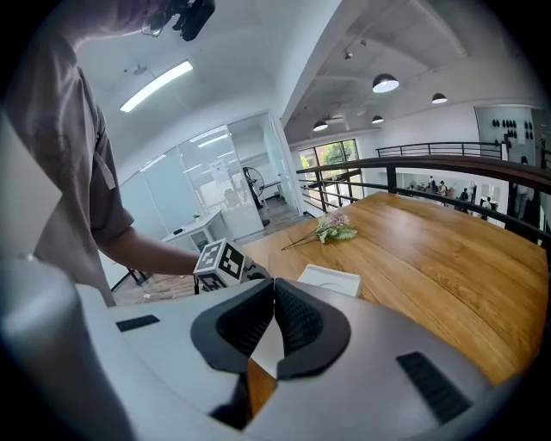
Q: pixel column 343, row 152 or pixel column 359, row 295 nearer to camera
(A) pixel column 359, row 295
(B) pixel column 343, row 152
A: (A)
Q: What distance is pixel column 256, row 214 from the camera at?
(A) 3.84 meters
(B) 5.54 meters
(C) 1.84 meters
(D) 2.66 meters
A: (D)
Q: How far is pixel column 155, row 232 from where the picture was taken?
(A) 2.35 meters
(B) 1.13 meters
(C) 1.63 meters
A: (A)
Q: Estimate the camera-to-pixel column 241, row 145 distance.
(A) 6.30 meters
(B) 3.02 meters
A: (B)
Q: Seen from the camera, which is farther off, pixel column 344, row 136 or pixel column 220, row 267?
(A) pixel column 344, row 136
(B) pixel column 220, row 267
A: (A)
